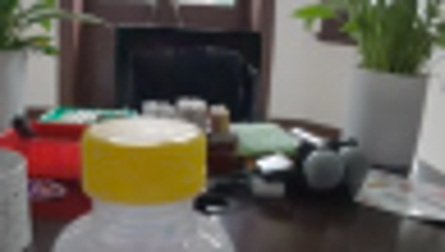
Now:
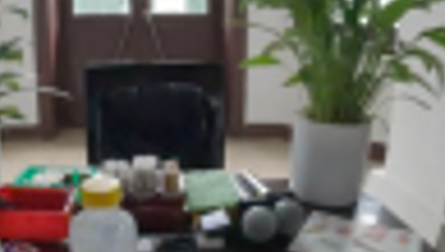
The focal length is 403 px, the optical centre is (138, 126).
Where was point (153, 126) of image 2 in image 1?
[188, 90]
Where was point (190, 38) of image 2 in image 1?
[216, 30]
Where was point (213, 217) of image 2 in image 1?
[269, 161]
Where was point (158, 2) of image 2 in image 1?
out of view
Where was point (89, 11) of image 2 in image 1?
out of view
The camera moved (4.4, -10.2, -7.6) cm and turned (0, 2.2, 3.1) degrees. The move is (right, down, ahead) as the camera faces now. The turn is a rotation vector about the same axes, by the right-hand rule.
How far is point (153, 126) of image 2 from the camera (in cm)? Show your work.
In image 1: (188, 90)
Lens distortion: small
With the camera's turn undone = (188, 90) rotated by (0, -2.2, -3.1) degrees = (170, 88)
Shift in y = 88 − 126 = -38 px
Pixels from centre = 88 − 126 = -38 px
Depth = (focal length × move down − pixels from centre × move ahead) / shift = (403 × (-10.2) − (-38) × (-7.6)) / (-38) = (-4110.6 − 288.8) / (-38) = -4399.4 / (-38) = 115.8 cm
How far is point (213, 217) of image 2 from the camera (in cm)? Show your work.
In image 1: (269, 161)
Lens distortion: too large to triangulate
Depth by eye ≈ 59.4 cm
